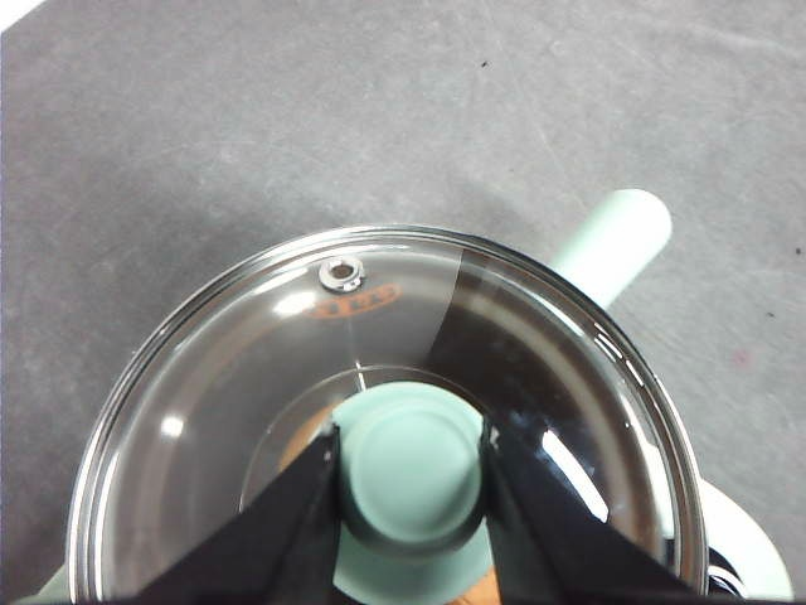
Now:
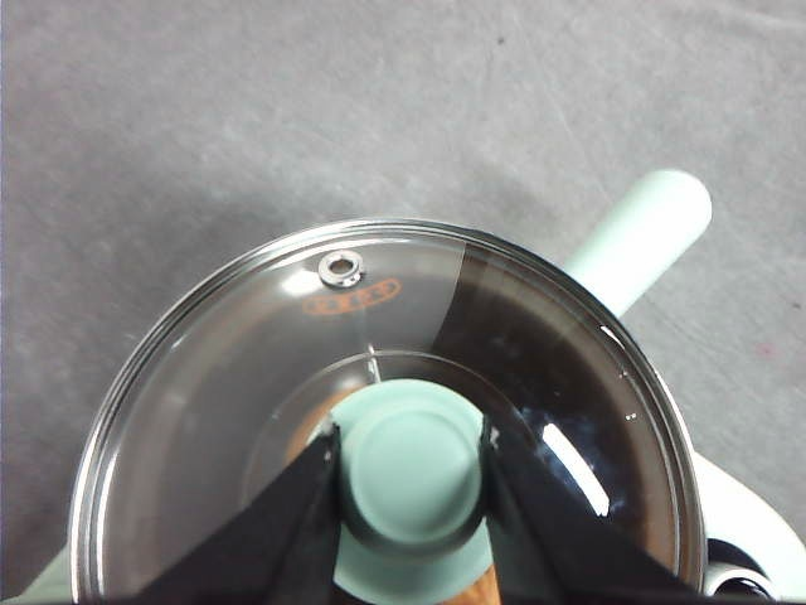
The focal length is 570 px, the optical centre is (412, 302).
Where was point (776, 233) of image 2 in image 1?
[750, 245]
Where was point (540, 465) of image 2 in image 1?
on the gripper
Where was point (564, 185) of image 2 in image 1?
[546, 202]
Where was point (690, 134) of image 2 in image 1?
[667, 150]
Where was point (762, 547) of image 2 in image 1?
[730, 545]
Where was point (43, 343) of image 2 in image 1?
[49, 359]
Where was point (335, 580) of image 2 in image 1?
moved
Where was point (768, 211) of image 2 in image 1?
[742, 223]
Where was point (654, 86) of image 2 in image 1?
[631, 105]
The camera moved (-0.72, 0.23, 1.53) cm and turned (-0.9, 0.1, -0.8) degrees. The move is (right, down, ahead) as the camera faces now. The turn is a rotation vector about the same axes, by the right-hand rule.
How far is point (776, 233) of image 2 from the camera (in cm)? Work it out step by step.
Match in image 1: (750, 245)
Lens distortion: small
With the camera's turn undone = (750, 245) rotated by (0.9, -0.1, 0.8) degrees = (750, 241)
Shift in x = 750 - 776 = -26 px
Pixels from centre = 750 - 412 = 338 px
Depth = (focal length × move right - pixels from centre × move ahead) / shift = (570 × (-0.72) - 338 × 1.53) / (-26) = (-410.4 - 517.14) / (-26) = -927.54 / (-26) = 35.7 cm
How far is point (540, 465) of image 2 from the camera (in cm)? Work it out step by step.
Match in image 1: it moves with the camera, so can't triangulate
Depth ≈ 9.9 cm
